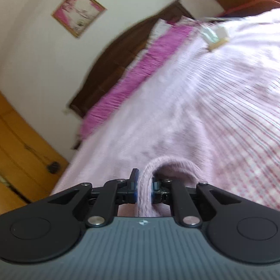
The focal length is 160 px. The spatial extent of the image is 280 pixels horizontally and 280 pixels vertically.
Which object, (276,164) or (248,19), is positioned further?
(248,19)

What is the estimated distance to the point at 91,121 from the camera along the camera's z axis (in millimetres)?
1637

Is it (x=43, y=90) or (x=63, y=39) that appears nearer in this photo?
(x=63, y=39)

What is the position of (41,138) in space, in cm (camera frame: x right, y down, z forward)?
(-182.1, -1.8, 258.4)

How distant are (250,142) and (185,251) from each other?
5.46 inches

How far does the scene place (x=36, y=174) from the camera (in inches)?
82.85

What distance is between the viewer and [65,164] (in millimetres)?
2734

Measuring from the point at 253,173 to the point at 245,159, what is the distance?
2.0 centimetres

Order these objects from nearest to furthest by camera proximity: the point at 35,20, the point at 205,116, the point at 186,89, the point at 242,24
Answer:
the point at 205,116, the point at 186,89, the point at 242,24, the point at 35,20

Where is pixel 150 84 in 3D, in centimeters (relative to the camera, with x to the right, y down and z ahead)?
(6.8, -38.0, 104.8)

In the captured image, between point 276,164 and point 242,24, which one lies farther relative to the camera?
point 242,24

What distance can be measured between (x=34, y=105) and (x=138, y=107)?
243.8 centimetres

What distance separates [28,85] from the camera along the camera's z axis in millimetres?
2143

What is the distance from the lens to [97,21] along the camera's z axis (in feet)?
5.52

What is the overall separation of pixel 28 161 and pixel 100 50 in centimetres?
199.9

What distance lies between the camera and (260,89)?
16.7 centimetres

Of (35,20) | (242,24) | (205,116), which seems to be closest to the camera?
(205,116)

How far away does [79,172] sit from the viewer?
0.82 m

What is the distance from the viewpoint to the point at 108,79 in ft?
6.55

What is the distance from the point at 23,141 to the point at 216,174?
291.5cm

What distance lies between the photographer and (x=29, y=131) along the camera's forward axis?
2.41m

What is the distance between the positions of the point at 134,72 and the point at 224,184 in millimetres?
1546

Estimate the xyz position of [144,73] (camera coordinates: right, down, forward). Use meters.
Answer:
(0.036, -0.622, 1.416)
